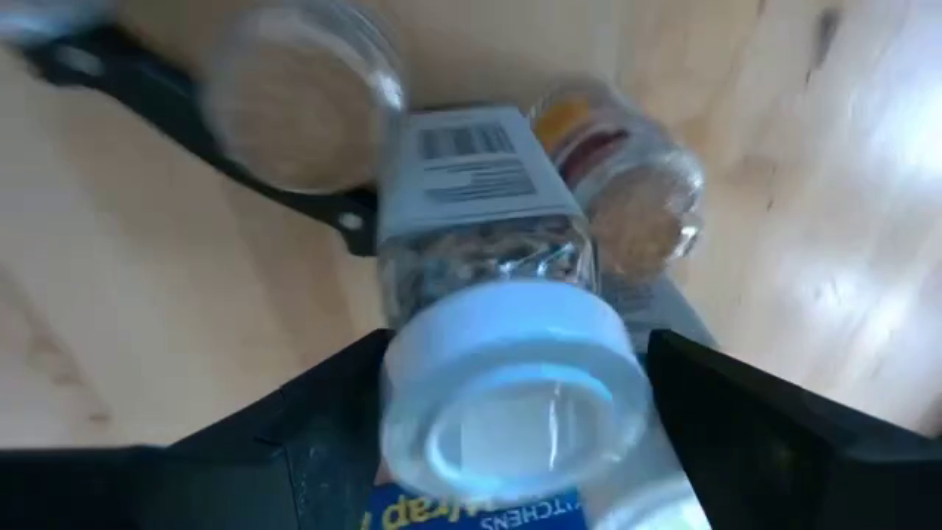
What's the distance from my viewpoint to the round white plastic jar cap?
About 2.9 inches
